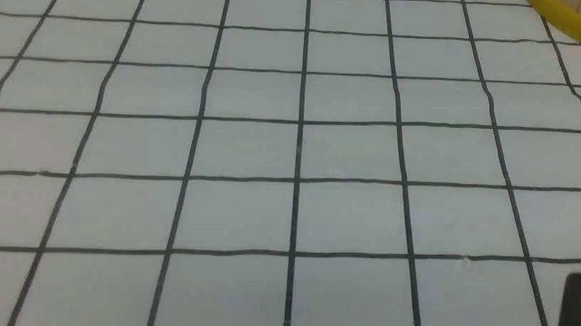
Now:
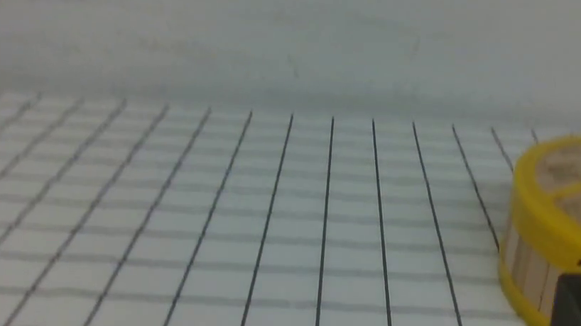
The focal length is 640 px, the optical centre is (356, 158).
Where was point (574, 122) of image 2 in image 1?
out of view
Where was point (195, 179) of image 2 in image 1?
out of view
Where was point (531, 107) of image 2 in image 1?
out of view
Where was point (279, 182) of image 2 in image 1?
out of view
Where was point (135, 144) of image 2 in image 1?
out of view
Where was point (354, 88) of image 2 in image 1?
out of view
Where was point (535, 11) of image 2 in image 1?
out of view
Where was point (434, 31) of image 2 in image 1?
out of view
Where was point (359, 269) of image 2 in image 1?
out of view
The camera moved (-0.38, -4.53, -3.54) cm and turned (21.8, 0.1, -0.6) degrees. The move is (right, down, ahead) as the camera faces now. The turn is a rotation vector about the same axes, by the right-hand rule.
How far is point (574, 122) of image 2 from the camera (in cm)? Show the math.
Same point in image 1: out of view, so can't triangulate
Depth by eye: about 80.2 cm
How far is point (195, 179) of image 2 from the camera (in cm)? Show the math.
Same point in image 1: out of view, so can't triangulate
Depth by eye: about 59.3 cm
